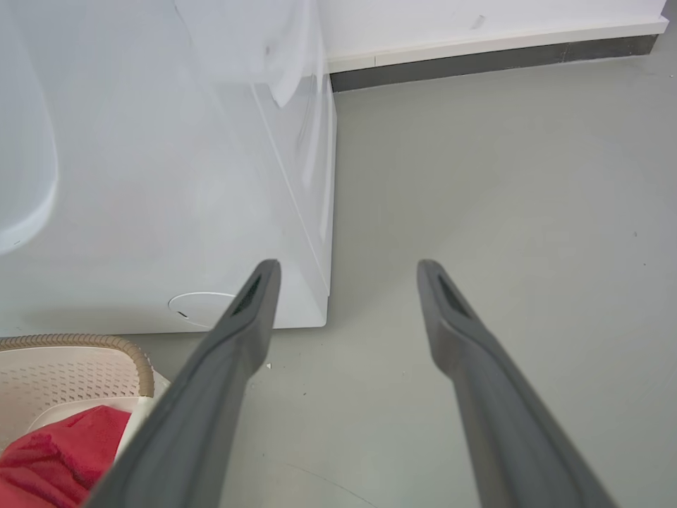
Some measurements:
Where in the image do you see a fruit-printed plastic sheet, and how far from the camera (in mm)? Not found
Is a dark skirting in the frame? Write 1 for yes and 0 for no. 1
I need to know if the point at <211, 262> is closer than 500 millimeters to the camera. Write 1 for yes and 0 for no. 1
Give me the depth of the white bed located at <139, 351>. White bed not found
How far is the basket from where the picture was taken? 397 millimeters
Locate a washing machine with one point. <176, 176>
